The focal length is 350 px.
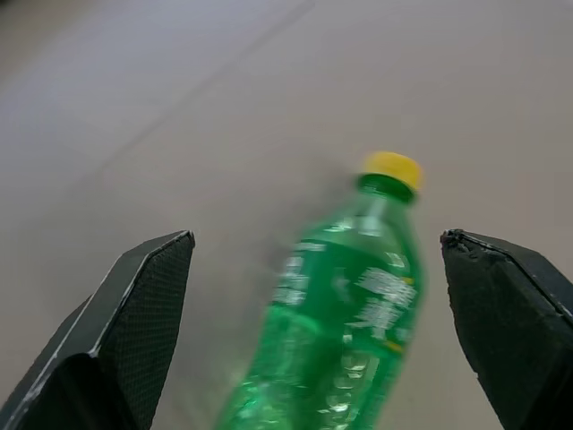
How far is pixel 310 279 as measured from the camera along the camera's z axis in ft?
0.467

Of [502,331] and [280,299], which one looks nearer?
[502,331]

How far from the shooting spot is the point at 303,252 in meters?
0.149

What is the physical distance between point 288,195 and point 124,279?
135 millimetres

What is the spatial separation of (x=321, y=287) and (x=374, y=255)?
2.5 cm

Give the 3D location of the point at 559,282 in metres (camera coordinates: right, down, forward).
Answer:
(0.052, 0.013, 0.065)

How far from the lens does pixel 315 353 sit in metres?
0.133

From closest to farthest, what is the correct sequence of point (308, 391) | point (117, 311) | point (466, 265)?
point (117, 311) < point (466, 265) < point (308, 391)

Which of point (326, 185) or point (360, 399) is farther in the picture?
point (326, 185)

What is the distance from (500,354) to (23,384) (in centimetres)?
8.6

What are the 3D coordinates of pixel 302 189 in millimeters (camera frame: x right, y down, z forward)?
(11, -14, 199)

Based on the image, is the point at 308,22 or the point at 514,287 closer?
the point at 514,287

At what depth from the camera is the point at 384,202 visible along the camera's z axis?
0.161 metres

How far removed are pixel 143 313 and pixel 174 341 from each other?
0.020 metres

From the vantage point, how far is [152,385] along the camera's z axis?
7.2 centimetres

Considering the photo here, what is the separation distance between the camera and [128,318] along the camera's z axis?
0.209ft

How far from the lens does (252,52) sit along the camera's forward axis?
25.2 cm

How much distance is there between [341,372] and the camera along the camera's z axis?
0.438 ft

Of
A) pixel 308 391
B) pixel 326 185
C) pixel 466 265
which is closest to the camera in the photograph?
pixel 466 265

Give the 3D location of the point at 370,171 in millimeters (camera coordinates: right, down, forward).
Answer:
(43, -22, 175)

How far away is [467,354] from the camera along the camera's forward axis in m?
0.083

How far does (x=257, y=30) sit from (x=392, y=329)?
0.228 metres
